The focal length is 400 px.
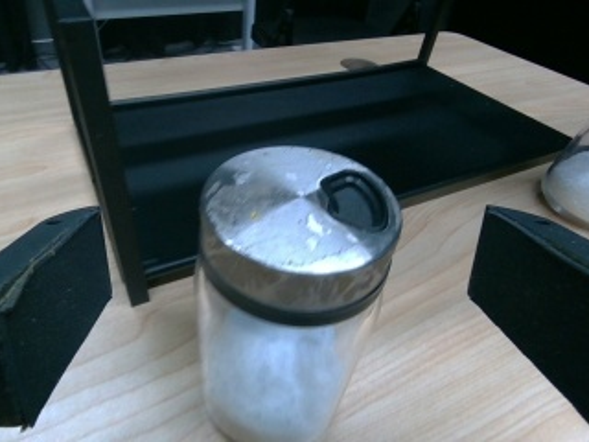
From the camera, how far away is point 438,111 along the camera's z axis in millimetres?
385

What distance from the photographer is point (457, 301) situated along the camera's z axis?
20.4 cm

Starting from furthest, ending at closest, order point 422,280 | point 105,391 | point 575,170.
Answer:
point 575,170, point 422,280, point 105,391

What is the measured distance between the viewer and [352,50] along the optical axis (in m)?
0.526

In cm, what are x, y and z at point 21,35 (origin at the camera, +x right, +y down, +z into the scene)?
(-138.9, -94.4, 190.0)

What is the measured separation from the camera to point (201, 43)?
238.6 cm

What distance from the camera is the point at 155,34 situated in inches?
87.21

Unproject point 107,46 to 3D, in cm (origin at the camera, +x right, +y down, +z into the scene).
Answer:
(-103.0, -96.1, 211.0)

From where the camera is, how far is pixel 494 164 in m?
0.315

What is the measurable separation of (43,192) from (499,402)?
0.259m

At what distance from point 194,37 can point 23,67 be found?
95.6 centimetres

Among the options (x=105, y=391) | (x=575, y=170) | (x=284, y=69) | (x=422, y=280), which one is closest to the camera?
(x=105, y=391)

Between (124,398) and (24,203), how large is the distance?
0.143 meters

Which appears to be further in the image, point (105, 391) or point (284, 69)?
point (284, 69)

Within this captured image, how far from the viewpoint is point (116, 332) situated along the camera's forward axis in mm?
167

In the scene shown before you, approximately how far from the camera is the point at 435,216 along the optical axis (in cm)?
25.8

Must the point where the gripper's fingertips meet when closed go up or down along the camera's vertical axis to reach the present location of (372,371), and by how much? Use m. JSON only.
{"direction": "down", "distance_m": 0.055}

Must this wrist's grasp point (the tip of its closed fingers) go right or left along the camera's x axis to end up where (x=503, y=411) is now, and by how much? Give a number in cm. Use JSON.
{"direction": "right", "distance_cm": 8.2}

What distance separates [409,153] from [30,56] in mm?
2378

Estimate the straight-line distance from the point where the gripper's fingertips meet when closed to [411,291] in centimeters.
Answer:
11.1

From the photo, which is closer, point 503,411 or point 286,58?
point 503,411

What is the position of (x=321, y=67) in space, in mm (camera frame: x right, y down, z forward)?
(30, -178, 467)

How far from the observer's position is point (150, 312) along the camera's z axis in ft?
0.584

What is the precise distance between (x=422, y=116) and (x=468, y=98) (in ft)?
0.276

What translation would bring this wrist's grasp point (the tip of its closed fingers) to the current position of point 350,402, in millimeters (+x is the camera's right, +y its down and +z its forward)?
(23, 63, 45)

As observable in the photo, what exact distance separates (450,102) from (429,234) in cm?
21.8

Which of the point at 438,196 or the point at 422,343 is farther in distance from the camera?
the point at 438,196
